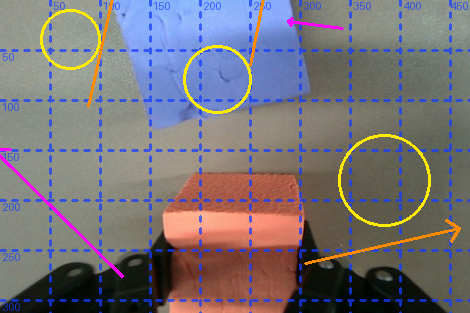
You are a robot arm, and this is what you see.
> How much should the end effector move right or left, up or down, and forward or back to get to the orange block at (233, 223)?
0.0 cm to the left, 2.5 cm up and 3.0 cm back
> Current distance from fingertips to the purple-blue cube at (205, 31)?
about 11.2 cm
